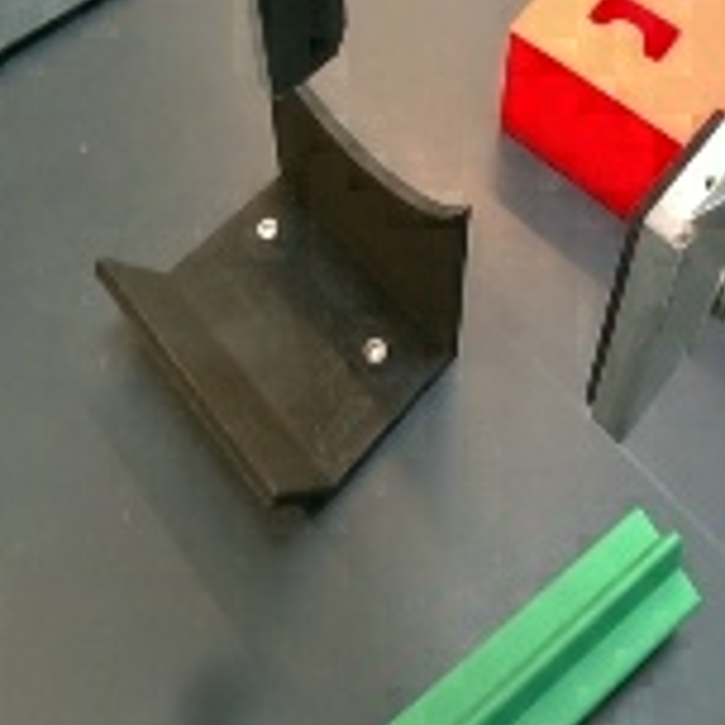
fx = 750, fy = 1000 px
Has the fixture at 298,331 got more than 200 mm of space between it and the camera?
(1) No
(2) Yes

2

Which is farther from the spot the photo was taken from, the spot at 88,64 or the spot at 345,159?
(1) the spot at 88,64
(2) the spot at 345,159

1

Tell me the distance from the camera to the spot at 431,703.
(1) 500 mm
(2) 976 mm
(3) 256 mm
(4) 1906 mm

3

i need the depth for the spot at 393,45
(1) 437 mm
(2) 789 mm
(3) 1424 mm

1

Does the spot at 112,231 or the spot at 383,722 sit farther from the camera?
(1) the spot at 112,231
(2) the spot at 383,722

1

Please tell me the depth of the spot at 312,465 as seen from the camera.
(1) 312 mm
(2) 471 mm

1

